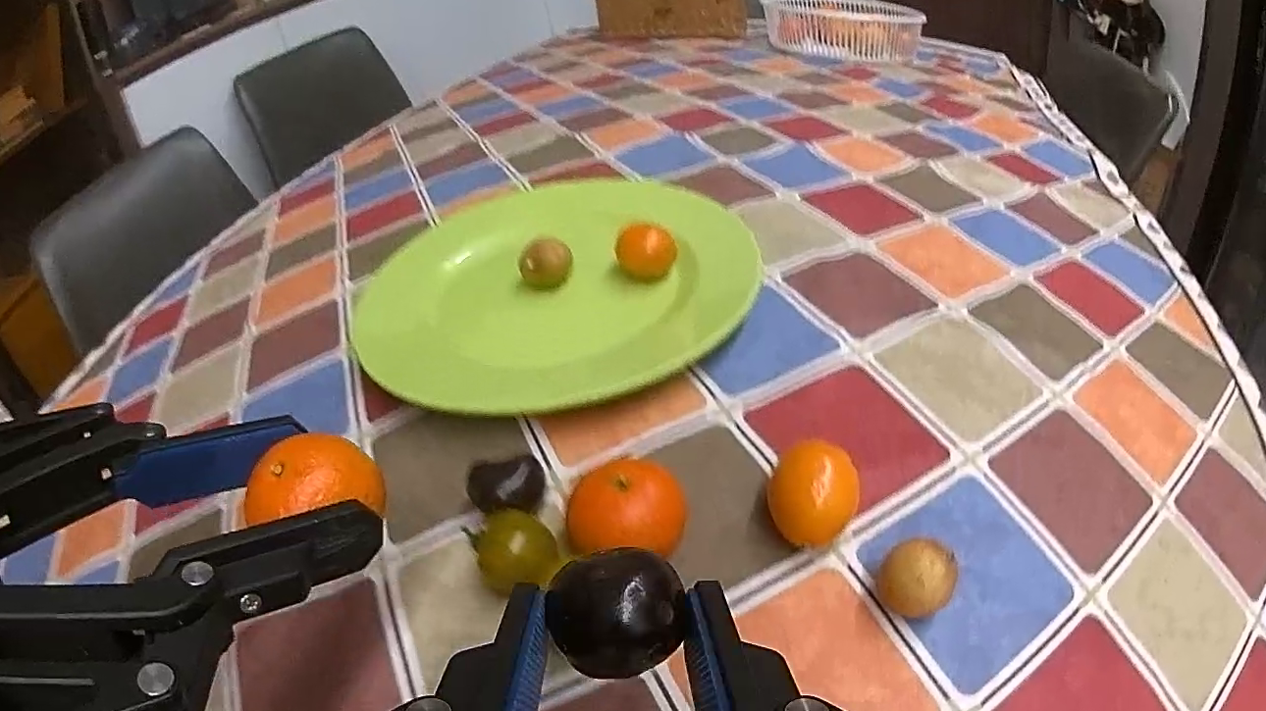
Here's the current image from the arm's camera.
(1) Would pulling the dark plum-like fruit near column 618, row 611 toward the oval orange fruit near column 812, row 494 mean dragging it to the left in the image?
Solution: no
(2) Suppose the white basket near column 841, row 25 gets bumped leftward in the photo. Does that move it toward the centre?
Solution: yes
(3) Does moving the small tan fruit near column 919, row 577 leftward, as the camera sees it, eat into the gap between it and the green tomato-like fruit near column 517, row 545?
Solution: yes
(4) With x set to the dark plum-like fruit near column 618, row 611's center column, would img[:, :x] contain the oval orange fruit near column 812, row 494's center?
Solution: no
